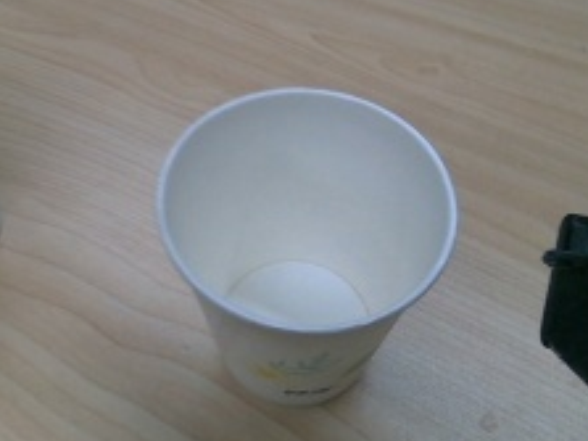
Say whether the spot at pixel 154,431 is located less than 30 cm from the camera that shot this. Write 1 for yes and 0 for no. 1
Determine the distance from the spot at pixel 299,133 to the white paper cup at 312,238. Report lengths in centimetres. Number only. 5.1
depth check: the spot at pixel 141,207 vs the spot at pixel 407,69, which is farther spot at pixel 407,69
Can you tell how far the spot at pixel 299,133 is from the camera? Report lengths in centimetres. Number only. 16.9
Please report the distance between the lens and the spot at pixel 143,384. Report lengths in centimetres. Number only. 19.2
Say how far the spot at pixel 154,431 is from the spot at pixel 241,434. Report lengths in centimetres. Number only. 2.8
